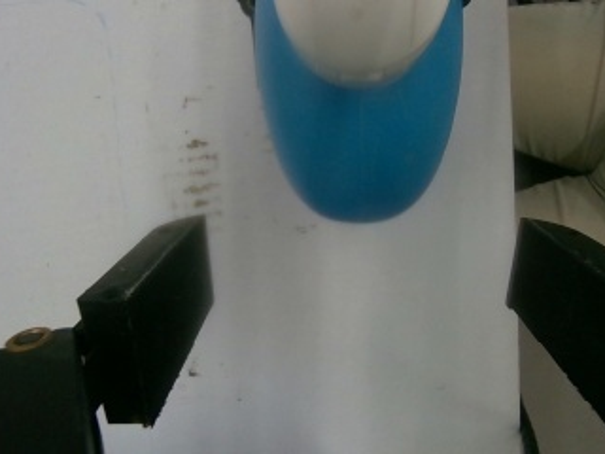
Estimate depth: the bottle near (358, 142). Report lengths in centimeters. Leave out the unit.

9.8

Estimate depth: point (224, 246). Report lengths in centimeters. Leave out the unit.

32.3

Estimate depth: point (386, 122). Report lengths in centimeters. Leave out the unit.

9.5

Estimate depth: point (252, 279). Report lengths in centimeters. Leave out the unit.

32.4

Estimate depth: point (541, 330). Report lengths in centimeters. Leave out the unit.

8.8

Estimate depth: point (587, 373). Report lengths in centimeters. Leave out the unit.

7.5

